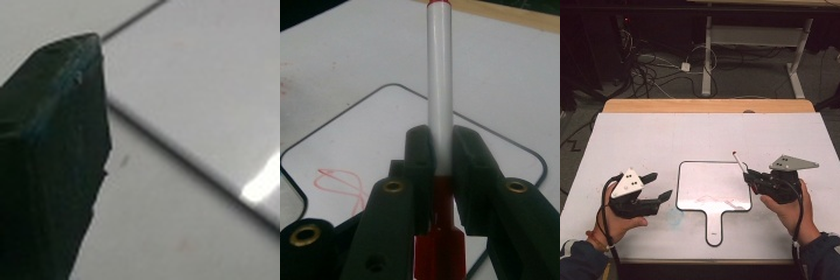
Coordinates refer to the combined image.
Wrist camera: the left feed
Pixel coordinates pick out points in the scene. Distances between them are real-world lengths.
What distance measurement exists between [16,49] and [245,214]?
0.139 m

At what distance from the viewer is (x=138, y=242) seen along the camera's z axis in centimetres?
19.4

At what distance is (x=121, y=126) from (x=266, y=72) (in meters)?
0.065

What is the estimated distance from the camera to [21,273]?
0.269ft

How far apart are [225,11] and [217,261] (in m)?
0.129

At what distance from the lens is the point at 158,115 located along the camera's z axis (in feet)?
0.738

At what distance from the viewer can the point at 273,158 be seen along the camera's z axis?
0.662 feet

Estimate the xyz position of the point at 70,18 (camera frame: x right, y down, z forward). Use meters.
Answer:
(-0.033, -0.060, 0.280)

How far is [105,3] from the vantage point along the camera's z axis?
28.4cm

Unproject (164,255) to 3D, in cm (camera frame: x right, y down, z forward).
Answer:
(0.9, 3.9, 18.9)

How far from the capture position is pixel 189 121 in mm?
220

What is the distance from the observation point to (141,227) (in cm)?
19.7

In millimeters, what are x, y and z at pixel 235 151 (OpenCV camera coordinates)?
(36, 4, 207)

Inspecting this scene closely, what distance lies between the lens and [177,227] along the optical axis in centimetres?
19.5

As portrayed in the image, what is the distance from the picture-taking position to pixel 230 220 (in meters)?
0.193

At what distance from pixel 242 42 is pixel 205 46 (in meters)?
0.018
